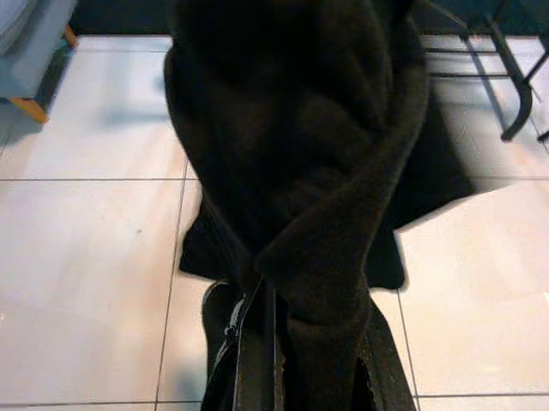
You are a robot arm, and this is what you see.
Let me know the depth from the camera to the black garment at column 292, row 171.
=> 7.3 centimeters
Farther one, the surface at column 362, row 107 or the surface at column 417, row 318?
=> The surface at column 417, row 318
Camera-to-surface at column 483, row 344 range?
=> 76.2 centimeters
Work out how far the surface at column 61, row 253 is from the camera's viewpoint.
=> 84.6 centimeters
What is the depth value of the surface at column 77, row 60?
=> 118.8 centimeters
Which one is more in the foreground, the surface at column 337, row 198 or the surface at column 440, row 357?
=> The surface at column 337, row 198
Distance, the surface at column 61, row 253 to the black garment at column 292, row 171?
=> 94.4 centimeters
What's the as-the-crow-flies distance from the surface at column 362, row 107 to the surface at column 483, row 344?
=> 88.5 centimeters
